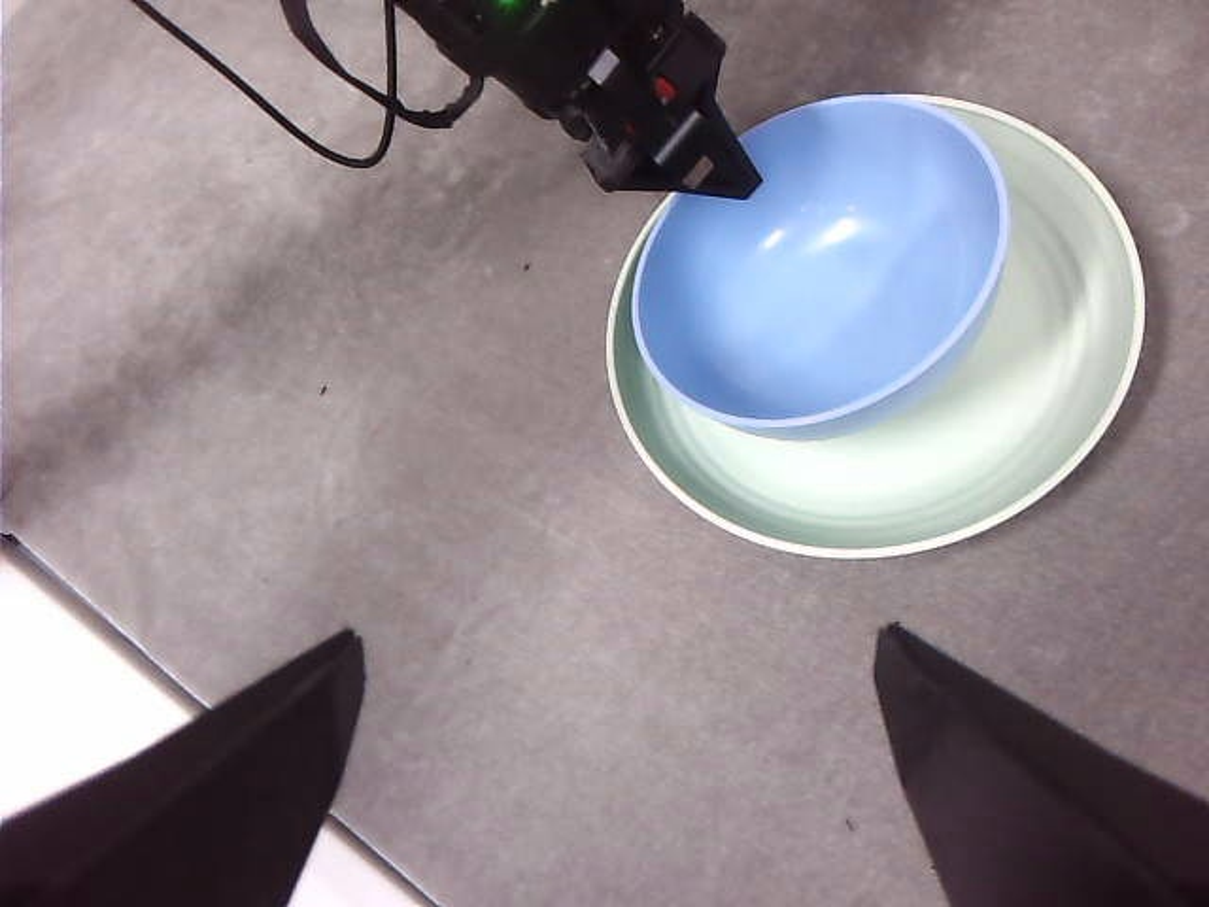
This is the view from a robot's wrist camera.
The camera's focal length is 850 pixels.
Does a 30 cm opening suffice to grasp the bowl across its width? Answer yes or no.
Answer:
Yes
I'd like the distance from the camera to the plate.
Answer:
It's 32 cm away.
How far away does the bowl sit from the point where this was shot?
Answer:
36 cm, roughly.
